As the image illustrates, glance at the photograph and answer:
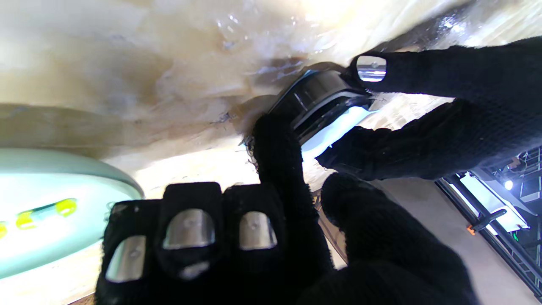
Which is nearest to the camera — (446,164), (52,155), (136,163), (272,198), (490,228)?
(52,155)

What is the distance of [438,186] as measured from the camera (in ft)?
2.413

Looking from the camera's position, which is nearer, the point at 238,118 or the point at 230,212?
the point at 230,212

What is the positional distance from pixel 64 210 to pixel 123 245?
5.8 cm

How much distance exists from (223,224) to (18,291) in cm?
25.4

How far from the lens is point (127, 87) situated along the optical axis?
0.076 metres

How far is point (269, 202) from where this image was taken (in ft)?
0.292

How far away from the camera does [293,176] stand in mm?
117

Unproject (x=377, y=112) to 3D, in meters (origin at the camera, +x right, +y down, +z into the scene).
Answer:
(0.128, -0.042, 0.254)

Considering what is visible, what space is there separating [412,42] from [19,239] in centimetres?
23.9

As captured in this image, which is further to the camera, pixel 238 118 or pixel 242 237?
pixel 238 118

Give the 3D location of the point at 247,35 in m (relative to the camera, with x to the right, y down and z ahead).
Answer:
(-0.005, -0.041, 0.081)

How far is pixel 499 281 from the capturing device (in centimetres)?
65.0

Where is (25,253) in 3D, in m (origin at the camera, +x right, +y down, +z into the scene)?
(-0.114, 0.050, 0.109)

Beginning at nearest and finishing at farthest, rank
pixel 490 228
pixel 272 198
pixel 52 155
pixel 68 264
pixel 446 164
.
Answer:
pixel 52 155 → pixel 272 198 → pixel 446 164 → pixel 68 264 → pixel 490 228

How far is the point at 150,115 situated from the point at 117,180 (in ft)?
0.090

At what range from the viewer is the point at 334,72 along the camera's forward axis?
0.401 feet

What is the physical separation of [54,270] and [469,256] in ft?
3.135

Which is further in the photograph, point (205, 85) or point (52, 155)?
point (205, 85)

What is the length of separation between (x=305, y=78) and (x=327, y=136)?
1.69 inches

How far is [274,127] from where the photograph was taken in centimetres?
12.4

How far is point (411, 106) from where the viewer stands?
12.20 inches

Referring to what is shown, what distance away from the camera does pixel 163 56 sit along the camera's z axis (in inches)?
2.87
